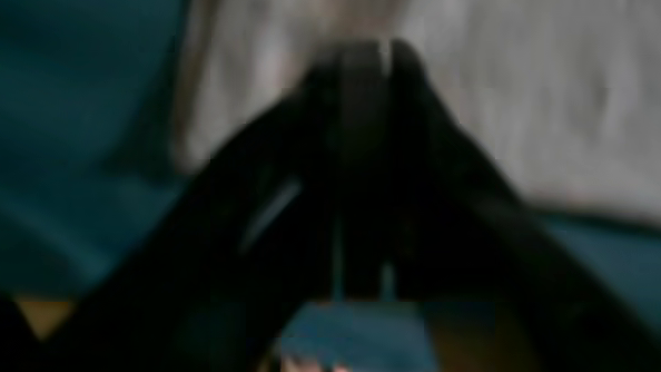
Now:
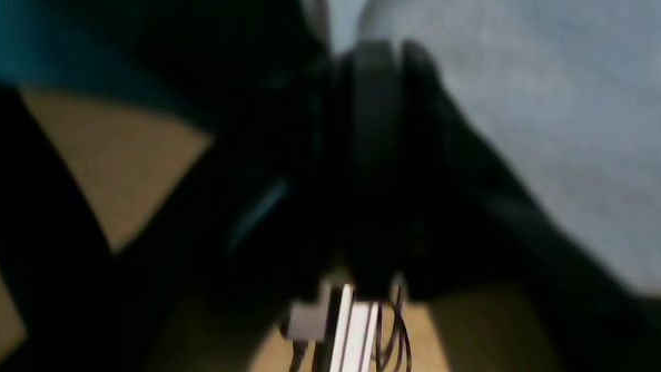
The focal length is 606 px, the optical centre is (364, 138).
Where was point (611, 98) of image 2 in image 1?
hidden
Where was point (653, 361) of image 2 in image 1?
on the gripper
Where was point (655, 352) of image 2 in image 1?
on the gripper
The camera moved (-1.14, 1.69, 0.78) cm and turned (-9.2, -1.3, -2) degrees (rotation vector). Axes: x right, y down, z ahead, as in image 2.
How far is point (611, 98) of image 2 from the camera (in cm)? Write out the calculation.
In image 1: hidden, so can't triangulate
Depth by eye ≈ 15.9 cm
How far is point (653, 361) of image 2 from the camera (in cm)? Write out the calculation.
In image 1: it moves with the camera, so can't triangulate
Depth by eye ≈ 5.6 cm
